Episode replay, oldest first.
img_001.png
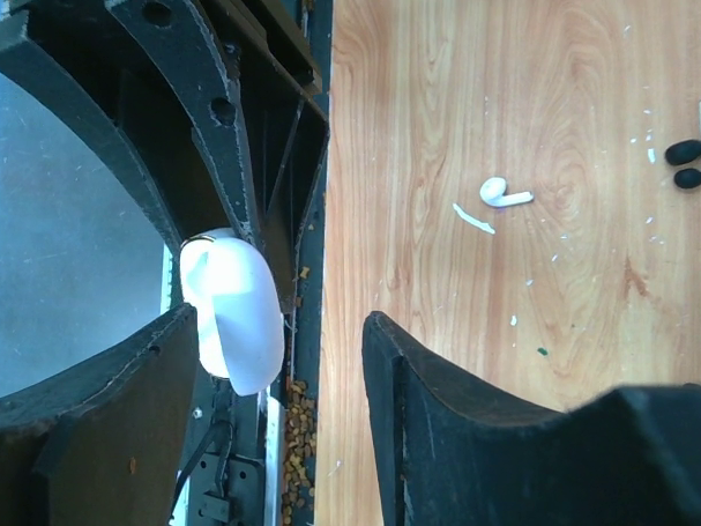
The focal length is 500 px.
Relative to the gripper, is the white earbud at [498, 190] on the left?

no

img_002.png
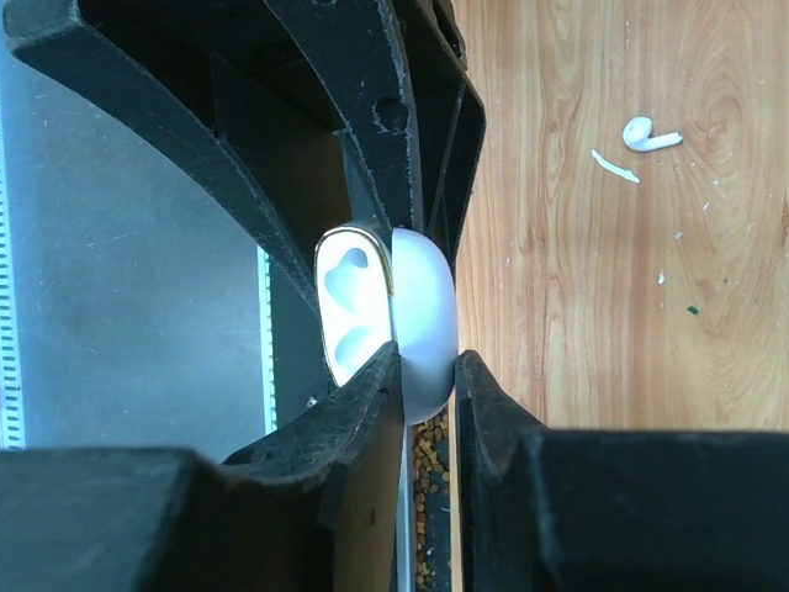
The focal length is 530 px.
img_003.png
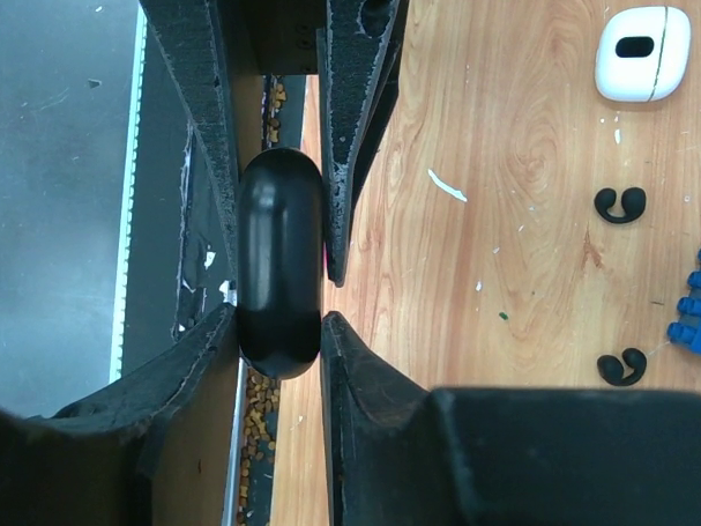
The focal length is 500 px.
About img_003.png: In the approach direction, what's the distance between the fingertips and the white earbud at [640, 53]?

Counting only the direction the gripper points, the white earbud at [640, 53] is ahead of the jaw tips by 7.5 inches.

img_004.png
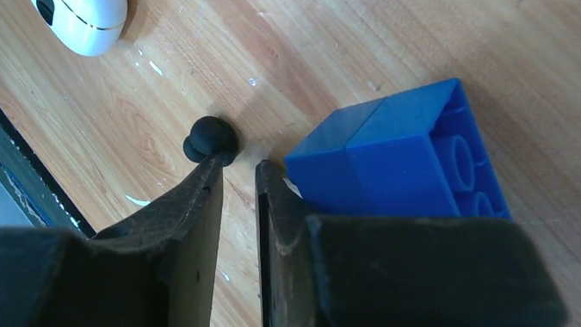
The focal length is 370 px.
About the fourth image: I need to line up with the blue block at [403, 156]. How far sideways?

With respect to the gripper tips, the lateral displacement of the blue block at [403, 156] is 1.5 inches to the right.

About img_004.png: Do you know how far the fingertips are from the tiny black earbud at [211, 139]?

From the fingertips, the distance to the tiny black earbud at [211, 139] comes to 0.6 inches.

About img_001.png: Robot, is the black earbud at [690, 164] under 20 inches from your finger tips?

yes

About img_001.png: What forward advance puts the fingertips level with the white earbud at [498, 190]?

Along where the gripper points, the separation between its tips and the white earbud at [498, 190] is 6.2 inches.

